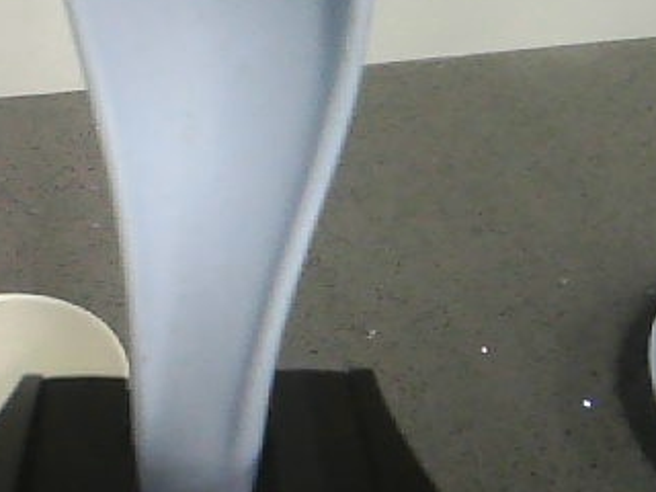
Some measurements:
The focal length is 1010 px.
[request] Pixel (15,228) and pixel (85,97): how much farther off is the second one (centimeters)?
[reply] about 11.2 centimeters
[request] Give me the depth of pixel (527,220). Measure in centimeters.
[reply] about 63.6 centimeters
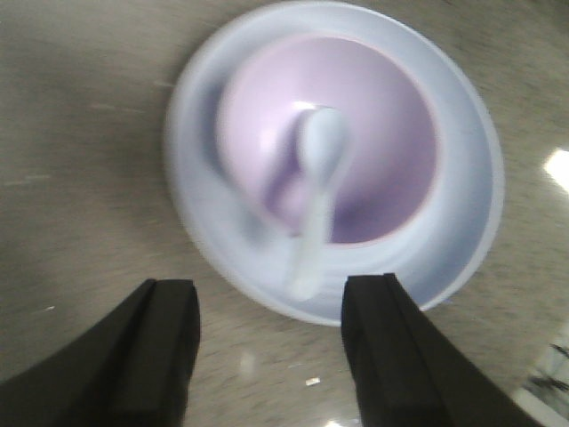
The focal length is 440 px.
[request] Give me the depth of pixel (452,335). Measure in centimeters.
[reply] about 30.7 centimeters
